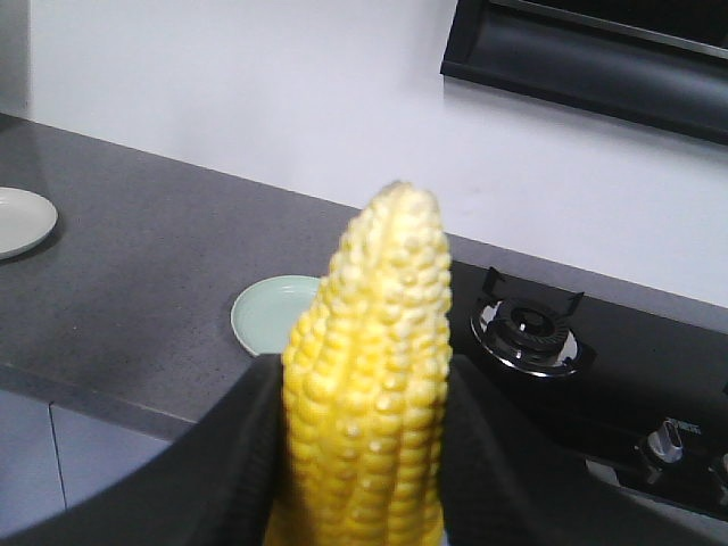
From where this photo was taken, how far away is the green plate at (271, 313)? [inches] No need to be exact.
32 in
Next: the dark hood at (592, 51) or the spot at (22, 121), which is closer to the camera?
the dark hood at (592, 51)
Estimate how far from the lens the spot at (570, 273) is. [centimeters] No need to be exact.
107 cm
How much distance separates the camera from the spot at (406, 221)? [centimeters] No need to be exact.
11 cm
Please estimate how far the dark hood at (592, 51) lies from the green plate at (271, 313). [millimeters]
636 mm
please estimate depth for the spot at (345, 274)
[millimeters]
110 mm
